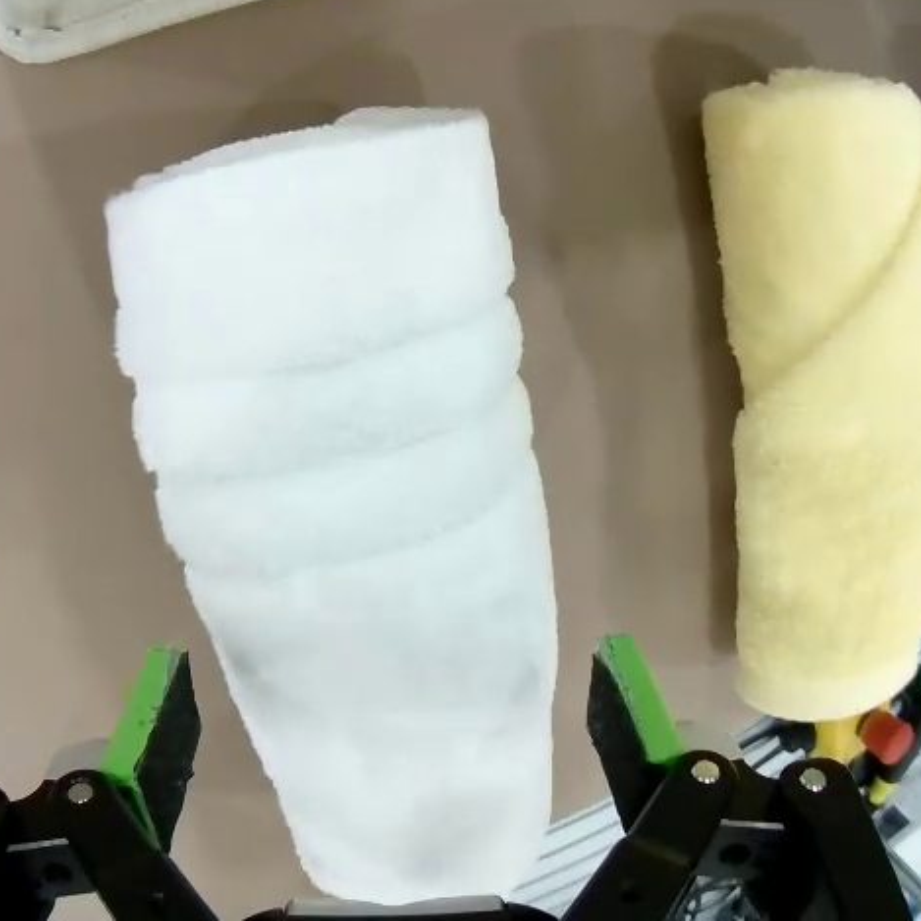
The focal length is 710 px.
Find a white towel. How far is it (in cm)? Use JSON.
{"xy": [346, 472], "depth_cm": 13.1}
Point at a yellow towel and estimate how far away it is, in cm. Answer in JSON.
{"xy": [845, 372], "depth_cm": 16.7}
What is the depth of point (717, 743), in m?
0.100
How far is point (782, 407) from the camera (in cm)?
18.6
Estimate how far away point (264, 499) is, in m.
0.132
